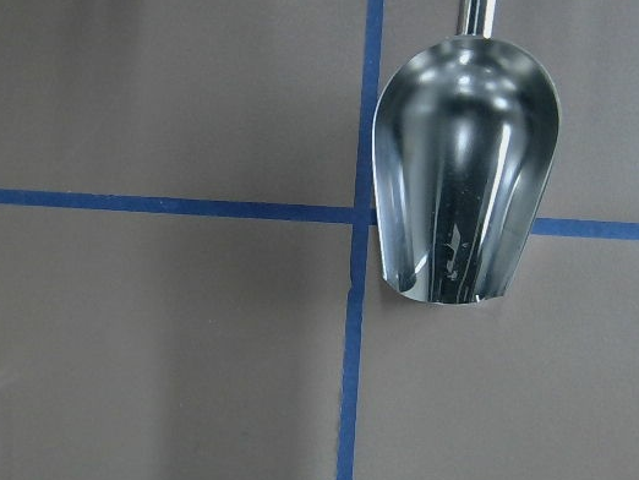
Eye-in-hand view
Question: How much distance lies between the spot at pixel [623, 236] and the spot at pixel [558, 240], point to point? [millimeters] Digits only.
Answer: 36

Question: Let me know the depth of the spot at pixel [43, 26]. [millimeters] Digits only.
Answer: 366

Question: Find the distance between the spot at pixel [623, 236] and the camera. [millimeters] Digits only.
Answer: 337

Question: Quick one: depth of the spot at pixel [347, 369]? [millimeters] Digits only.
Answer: 348

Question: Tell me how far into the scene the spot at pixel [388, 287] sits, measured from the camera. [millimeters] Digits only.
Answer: 347

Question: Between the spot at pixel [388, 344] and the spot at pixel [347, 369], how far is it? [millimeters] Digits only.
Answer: 30

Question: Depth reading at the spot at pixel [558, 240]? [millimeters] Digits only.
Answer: 341

